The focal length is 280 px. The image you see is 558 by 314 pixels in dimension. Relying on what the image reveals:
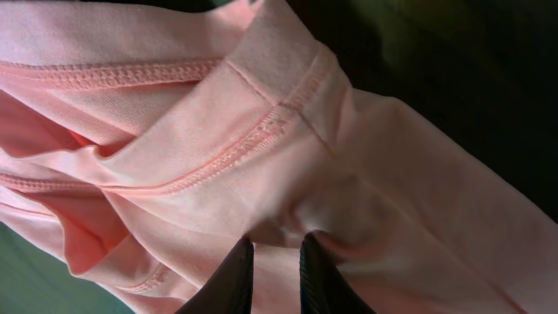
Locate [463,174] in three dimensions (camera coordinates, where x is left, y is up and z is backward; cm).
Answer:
(-5.3, -0.5, -8.0)

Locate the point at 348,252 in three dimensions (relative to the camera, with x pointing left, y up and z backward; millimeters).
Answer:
(-22, -29, -86)

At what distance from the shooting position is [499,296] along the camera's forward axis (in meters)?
0.086

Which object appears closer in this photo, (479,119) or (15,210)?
(479,119)

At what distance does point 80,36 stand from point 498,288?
13.6 centimetres

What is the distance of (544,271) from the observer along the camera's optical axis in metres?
0.082

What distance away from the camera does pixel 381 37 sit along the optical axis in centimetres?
7.6

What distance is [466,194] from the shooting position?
0.265 feet

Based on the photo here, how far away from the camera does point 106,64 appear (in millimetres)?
69

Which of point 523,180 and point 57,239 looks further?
point 57,239

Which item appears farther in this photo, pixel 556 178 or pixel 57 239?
pixel 57 239

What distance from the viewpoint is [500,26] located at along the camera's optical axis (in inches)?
2.68

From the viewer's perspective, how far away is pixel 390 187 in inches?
3.22

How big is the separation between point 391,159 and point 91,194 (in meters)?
0.117

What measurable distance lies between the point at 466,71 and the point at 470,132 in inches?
0.68

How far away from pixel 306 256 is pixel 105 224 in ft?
0.282

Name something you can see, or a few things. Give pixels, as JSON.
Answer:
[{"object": "T-shirt", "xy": [261, 131]}]

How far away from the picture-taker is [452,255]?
85 mm
